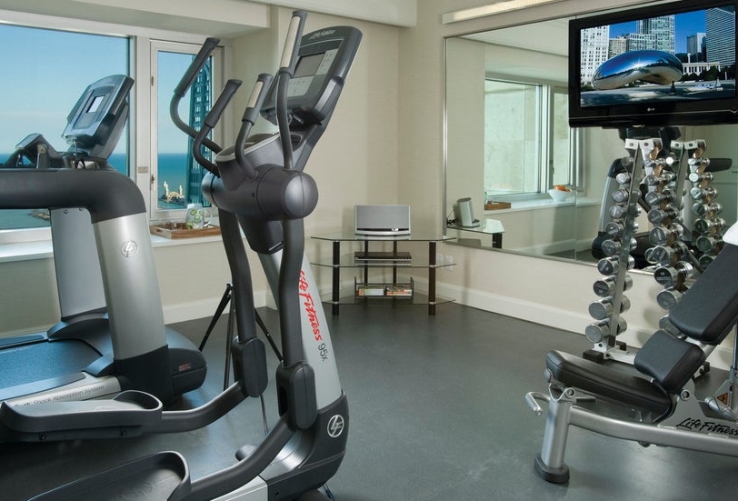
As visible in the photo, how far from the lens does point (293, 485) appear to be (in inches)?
84.2

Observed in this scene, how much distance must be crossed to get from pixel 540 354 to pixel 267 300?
2049mm

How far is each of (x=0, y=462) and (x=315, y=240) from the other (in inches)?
114

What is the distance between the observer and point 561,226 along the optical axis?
4516 mm

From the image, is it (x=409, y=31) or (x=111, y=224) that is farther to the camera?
(x=409, y=31)

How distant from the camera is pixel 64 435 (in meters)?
1.98

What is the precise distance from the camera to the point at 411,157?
18.2 ft

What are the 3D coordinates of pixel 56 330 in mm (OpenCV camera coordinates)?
(-1574, 403, 3408)

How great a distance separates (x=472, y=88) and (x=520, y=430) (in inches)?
113

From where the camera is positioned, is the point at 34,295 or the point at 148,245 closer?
the point at 148,245

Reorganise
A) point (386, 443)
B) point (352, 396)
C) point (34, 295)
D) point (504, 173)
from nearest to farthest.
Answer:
point (386, 443)
point (352, 396)
point (34, 295)
point (504, 173)

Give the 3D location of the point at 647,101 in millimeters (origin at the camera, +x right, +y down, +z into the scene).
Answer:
(1503, -806, 3697)

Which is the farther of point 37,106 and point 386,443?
point 37,106

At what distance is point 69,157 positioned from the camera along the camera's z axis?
10.9 ft

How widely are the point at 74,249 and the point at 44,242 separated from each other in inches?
47.3

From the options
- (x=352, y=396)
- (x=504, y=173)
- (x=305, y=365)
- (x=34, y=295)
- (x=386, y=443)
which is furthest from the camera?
(x=504, y=173)

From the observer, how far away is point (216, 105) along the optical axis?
203 centimetres

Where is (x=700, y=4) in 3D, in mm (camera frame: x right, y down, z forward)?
(1680, -1251, 3470)

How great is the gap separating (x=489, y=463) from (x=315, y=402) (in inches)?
35.6

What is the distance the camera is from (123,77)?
10.8 ft

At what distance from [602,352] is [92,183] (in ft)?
9.36

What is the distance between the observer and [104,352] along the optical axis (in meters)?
3.15

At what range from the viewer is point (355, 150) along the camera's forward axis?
209 inches
